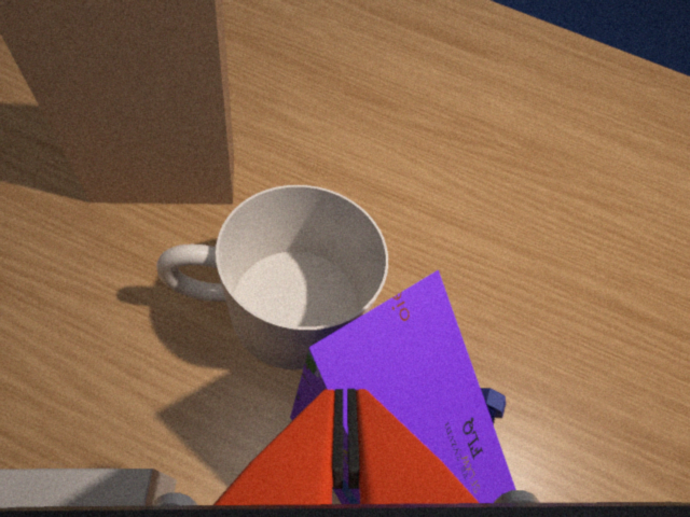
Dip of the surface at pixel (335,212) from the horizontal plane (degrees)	88
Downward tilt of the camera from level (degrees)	56
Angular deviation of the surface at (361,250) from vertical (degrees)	3
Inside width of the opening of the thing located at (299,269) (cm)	8
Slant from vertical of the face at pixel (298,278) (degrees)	90
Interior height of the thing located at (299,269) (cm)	6
